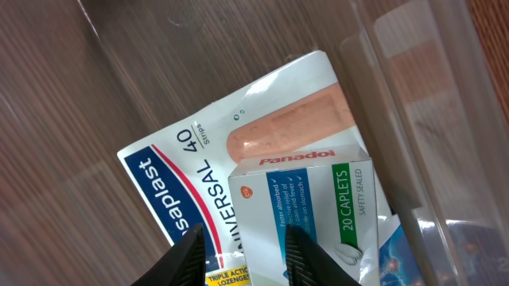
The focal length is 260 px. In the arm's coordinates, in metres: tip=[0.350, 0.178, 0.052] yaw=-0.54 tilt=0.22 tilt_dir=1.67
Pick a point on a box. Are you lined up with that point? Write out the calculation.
Box: at (306, 189)
Going straight down, the gripper lands at: (251, 236)
Offset right in the picture ≈ 0.019 m
Offset up in the picture ≈ 0.022 m
Picture right, in the arm's axes = (cos(yaw), sin(yaw)) = (cos(-0.54), sin(-0.54)) = (0.858, -0.514)
Picture up, in the arm's axes = (-sin(yaw), cos(yaw)) = (0.514, 0.858)
Move = offset right × picture right + offset up × picture up = 0.019 × (0.858, -0.514) + 0.022 × (0.514, 0.858) = (0.028, 0.009) m
Goal = tip + move = (0.350, 0.178) + (0.028, 0.009) = (0.378, 0.187) m
Distance to move = √(0.028² + 0.009²) = 0.029 m
Lined up (within 0.02 m)? 0.029 ≥ 0.02, so no
